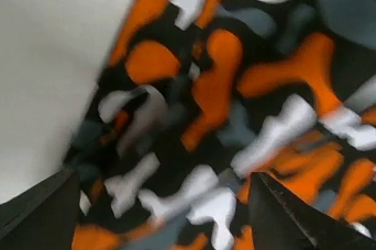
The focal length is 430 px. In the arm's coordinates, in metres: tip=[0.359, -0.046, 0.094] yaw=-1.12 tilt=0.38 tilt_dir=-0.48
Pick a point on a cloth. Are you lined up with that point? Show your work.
Cloth: at (318, 52)
Where the gripper would land: (116, 67)
Gap right in the image ~ 0.106 m
Gap up in the image ~ -0.003 m
Image right, in the arm's axes = (cos(yaw), sin(yaw)) = (cos(-1.12), sin(-1.12)) = (0.436, -0.900)
Image up, in the arm's axes = (-sin(yaw), cos(yaw)) = (0.900, 0.436)
Move = gap right * image right + gap up * image up = 0.106 * (0.436, -0.900) + (-0.003) * (0.900, 0.436) = (0.044, -0.097) m
Target = tip + move = (0.359, -0.046) + (0.044, -0.097) = (0.403, -0.143) m
Length of the move = sqrt(0.044**2 + (-0.097)**2) = 0.107 m
Lined up (within 0.02 m)? 0.107 >= 0.02, so no
